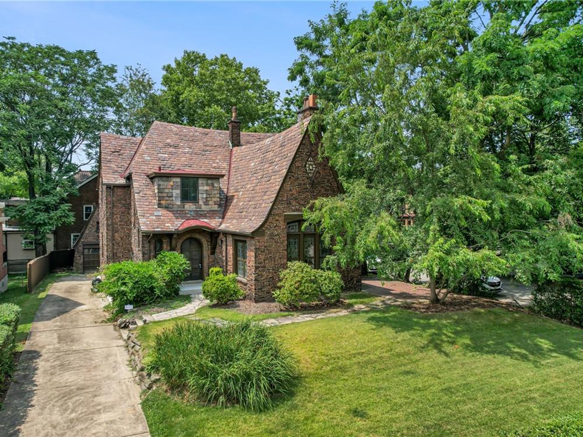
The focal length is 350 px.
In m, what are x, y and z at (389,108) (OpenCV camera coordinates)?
(3.09, -3.44, 11.08)

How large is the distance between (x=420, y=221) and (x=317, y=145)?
577 centimetres

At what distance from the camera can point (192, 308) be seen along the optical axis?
13428mm

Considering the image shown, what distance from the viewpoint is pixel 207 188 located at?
17.8 m

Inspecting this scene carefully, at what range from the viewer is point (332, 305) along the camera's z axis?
1367cm

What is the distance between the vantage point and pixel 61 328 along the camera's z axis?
12003mm

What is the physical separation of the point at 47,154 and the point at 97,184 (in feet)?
15.0

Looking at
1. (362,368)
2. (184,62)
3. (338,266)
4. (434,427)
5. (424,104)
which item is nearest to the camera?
(434,427)

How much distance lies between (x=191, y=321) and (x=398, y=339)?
582 cm

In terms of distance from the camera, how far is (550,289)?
13.6 m

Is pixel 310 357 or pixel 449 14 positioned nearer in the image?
pixel 310 357

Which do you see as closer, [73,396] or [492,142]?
[73,396]

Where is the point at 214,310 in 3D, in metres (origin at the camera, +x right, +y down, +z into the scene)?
(-2.84, 3.38, 12.98)

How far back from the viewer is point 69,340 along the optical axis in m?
10.9

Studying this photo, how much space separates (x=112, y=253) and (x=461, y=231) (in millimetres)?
18429

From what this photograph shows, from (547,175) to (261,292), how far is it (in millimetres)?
10846

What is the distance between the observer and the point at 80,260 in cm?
2643

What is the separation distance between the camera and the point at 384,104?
1167 centimetres

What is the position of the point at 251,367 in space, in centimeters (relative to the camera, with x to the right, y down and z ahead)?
(-80, 300, 710)

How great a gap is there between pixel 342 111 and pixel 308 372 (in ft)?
27.8

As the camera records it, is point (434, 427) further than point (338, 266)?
No

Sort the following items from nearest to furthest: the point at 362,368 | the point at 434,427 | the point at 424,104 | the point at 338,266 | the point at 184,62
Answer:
1. the point at 434,427
2. the point at 362,368
3. the point at 424,104
4. the point at 338,266
5. the point at 184,62

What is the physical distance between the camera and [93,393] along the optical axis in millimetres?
7597
